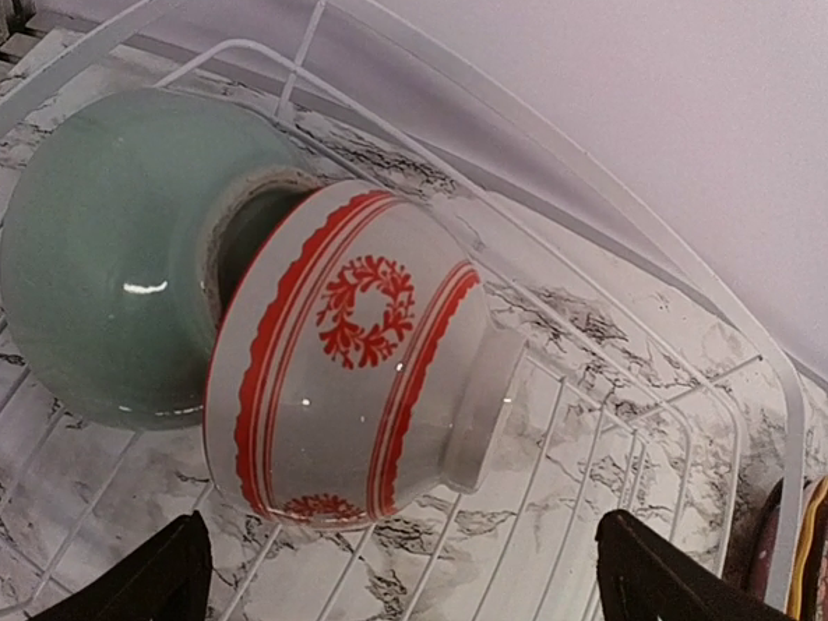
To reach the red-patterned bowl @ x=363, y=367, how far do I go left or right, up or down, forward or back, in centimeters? Left: 0.9 cm, up: 3.2 cm and forward: 2.3 cm.
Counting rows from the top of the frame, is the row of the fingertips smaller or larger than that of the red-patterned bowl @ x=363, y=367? Larger.
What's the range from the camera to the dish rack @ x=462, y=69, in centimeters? 14.6 cm.
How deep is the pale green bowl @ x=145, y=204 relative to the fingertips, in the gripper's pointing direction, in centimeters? 3.6 cm.
